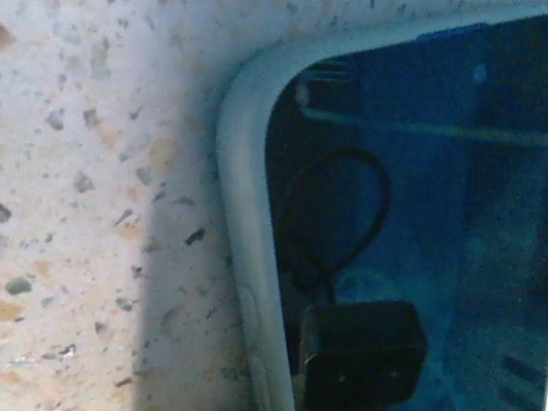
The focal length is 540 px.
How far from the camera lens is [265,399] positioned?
0.278ft

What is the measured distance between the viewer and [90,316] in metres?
0.072

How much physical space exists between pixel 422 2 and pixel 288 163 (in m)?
0.038

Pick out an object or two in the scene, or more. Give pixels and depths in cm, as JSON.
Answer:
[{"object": "phone", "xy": [417, 269], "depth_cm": 10.4}, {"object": "case", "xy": [252, 284], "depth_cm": 7.8}]

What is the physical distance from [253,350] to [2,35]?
56mm

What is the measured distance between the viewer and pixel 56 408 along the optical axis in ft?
0.234

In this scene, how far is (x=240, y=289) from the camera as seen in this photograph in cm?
8.3

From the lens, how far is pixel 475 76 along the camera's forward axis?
0.101m

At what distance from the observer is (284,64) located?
7.4 cm

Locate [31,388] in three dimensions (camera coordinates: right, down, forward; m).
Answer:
(-0.033, 0.025, 0.069)

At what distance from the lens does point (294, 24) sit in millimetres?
82

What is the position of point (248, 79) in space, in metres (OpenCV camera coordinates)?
(-0.004, -0.017, 0.075)

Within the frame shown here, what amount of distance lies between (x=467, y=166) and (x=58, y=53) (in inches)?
2.98

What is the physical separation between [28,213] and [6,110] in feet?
0.041

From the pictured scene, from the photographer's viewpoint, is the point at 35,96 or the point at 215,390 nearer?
the point at 35,96

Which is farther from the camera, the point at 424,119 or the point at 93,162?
the point at 424,119

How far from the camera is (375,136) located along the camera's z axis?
0.299 ft
